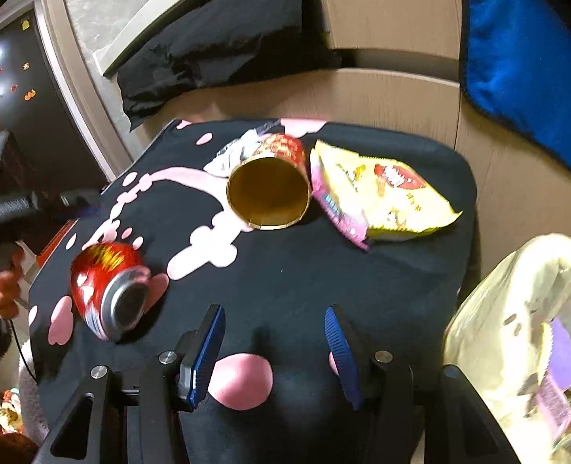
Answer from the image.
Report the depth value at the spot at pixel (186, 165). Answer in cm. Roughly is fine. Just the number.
36
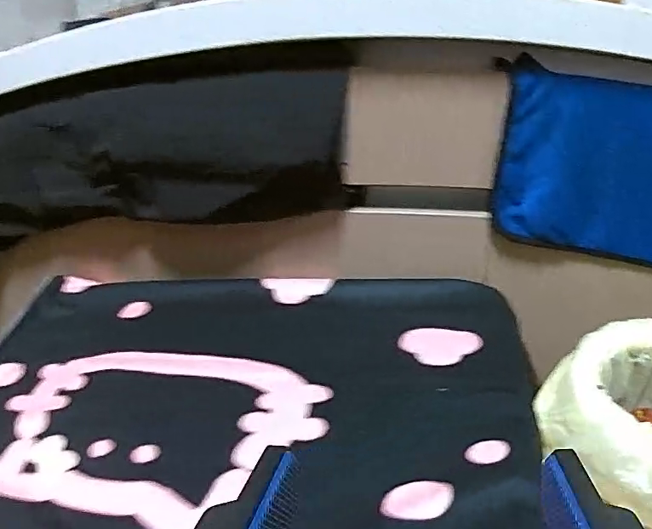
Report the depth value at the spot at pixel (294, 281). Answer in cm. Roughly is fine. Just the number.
60
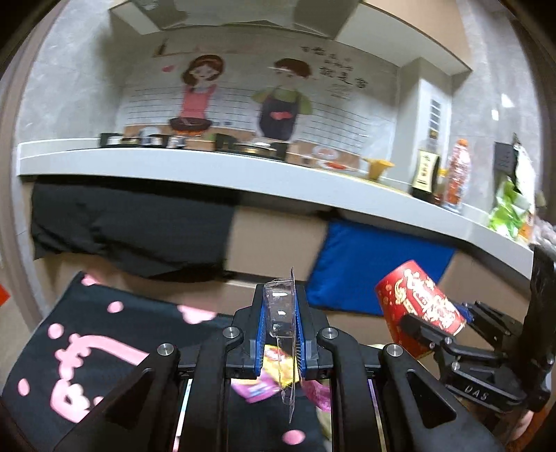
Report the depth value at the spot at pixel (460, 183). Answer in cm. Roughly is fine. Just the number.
53
